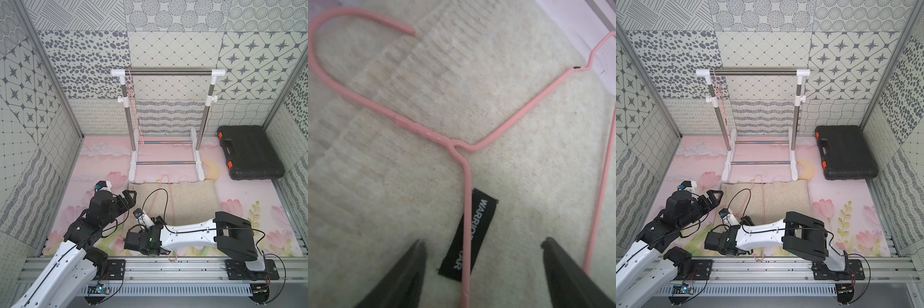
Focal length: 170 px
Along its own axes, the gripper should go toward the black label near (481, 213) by 2 millimeters to the left and 8 millimeters up.
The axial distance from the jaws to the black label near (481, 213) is 17 millimeters.
